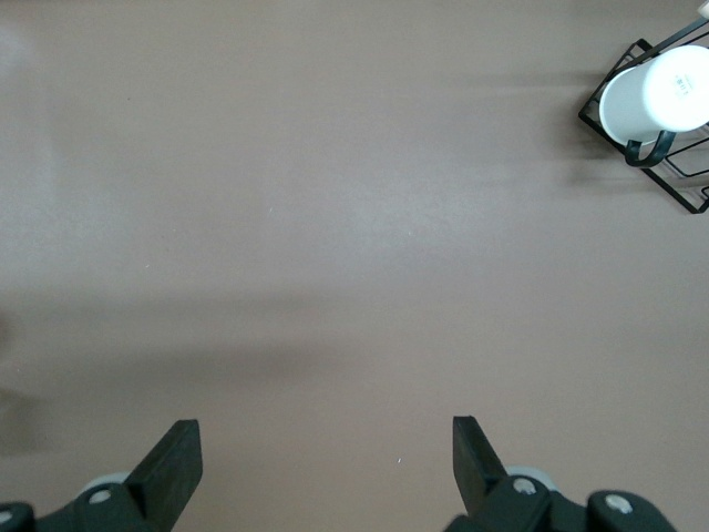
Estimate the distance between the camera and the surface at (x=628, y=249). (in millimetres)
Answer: 596 mm
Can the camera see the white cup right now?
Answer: yep
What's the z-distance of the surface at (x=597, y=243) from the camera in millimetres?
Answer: 595 mm
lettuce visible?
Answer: nope
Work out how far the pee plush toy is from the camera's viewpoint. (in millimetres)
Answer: pee plush toy not visible
